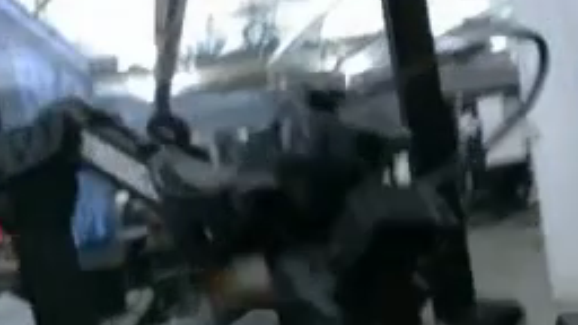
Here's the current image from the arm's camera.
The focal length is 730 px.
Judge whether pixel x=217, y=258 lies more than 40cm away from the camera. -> Yep.
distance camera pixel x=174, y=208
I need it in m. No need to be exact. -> 0.54m or so.
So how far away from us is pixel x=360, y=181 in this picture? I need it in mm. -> Approximately 448mm.
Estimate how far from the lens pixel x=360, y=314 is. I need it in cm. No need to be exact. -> 41cm or so.
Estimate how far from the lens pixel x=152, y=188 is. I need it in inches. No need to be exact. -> Estimated at 23in.
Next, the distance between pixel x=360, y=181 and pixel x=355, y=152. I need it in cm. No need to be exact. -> Looks like 2cm.
